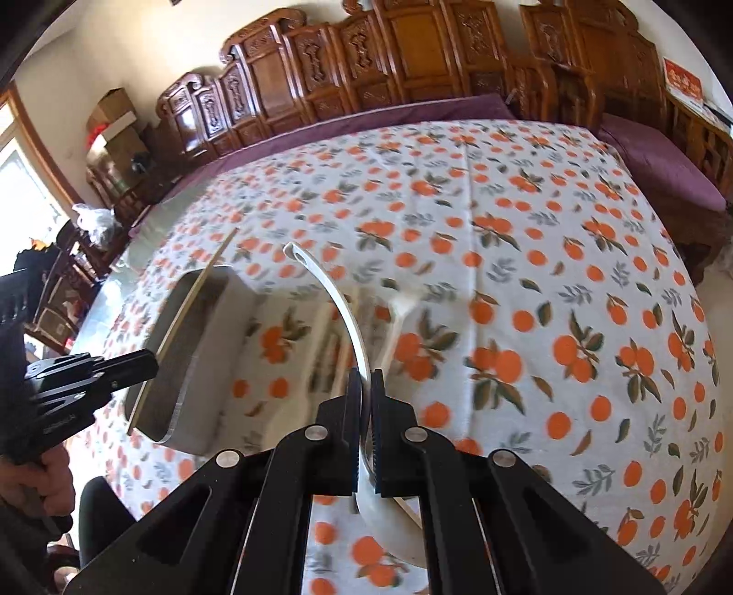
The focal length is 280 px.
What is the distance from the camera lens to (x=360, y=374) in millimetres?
117

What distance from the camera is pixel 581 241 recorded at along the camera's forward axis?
23.8cm

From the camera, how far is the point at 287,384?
250mm

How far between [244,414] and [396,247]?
9.31 inches

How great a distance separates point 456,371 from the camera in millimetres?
212

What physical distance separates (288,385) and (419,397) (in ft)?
0.392

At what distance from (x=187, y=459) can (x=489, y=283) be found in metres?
0.361

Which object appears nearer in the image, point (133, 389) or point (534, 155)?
point (133, 389)

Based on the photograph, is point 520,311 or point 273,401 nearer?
point 520,311

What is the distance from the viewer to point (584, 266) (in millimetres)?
222

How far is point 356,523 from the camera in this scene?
0.539 ft

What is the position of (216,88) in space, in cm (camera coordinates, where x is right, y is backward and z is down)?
(-82.4, -103.9, -122.3)

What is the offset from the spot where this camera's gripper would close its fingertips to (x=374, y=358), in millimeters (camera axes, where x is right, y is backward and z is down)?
(7, -110, 6)

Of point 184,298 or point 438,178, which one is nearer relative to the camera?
point 184,298

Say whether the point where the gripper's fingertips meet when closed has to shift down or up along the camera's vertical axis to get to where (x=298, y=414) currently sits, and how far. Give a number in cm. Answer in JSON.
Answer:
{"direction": "down", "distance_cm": 5.3}

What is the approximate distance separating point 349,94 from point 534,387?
1296mm

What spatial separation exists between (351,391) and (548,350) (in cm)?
18.0

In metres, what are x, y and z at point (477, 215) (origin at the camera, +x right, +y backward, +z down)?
(0.132, -0.300, -0.109)

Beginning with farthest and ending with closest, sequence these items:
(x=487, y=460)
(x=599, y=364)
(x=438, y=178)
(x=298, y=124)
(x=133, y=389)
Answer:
(x=298, y=124) > (x=438, y=178) > (x=133, y=389) > (x=599, y=364) > (x=487, y=460)

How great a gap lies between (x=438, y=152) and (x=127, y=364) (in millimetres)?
493

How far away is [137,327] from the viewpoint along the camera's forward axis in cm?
40.2

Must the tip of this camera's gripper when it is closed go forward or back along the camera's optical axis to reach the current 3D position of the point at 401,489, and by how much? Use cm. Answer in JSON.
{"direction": "back", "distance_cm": 6.3}

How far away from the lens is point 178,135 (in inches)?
51.13

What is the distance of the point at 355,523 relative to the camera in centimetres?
16.4

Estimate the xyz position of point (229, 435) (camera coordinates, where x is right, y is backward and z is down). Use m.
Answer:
(-0.132, -0.234, 0.124)

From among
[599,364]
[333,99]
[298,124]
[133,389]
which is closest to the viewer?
[599,364]

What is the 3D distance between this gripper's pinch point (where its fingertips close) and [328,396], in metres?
0.113
